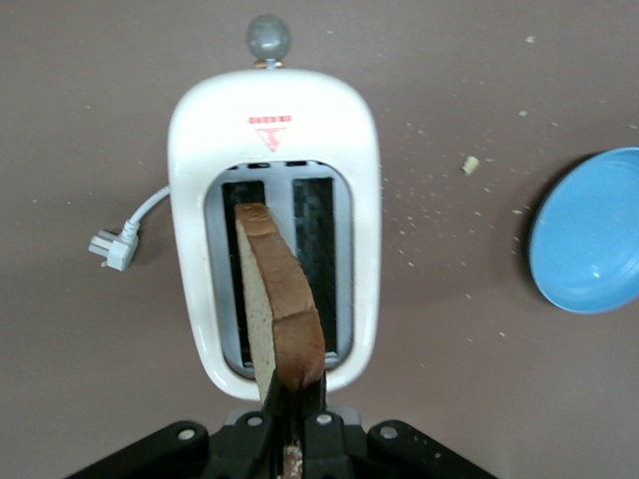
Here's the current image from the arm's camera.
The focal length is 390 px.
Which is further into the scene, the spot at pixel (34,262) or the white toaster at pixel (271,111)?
The spot at pixel (34,262).
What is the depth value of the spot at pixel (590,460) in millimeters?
591 mm.
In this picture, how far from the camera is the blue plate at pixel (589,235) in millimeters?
458 mm.
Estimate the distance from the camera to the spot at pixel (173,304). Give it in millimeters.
410 mm.
